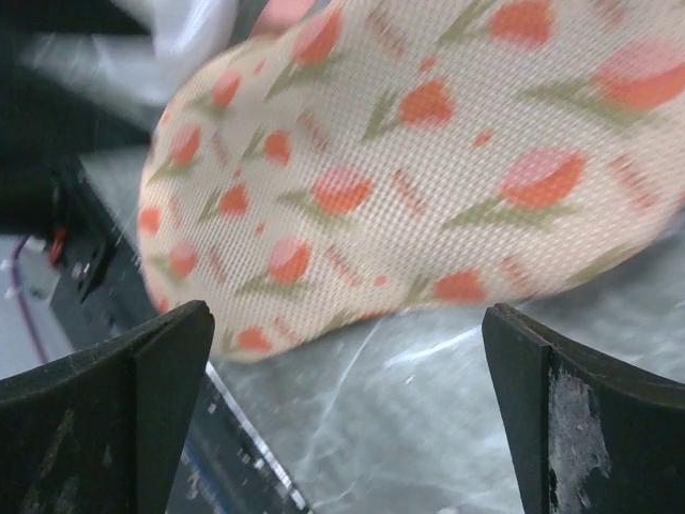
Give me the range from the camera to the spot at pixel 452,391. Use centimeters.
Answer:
The spot at pixel 452,391 lies at roughly 23.0 centimeters from the camera.
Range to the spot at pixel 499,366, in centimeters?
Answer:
Relative to the camera, the spot at pixel 499,366 sits at a depth of 12.9 centimeters.
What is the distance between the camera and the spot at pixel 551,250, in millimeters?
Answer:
The camera is separated from the spot at pixel 551,250 by 166 millimeters.
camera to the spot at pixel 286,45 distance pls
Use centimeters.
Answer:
The range from the camera to the spot at pixel 286,45 is 21.7 centimeters.
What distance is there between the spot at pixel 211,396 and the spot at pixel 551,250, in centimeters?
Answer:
The vector from the spot at pixel 211,396 to the spot at pixel 551,250 has a length of 25.6 centimeters.
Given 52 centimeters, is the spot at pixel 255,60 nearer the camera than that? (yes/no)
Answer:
yes
